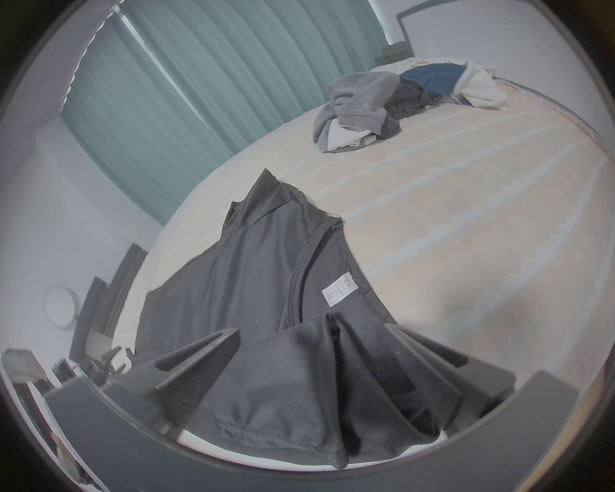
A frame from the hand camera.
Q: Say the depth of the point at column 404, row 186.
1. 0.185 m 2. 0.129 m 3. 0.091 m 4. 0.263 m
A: 1.
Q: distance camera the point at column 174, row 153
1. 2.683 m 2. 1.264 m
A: 2.
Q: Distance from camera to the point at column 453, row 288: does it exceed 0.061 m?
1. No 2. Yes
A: 2.
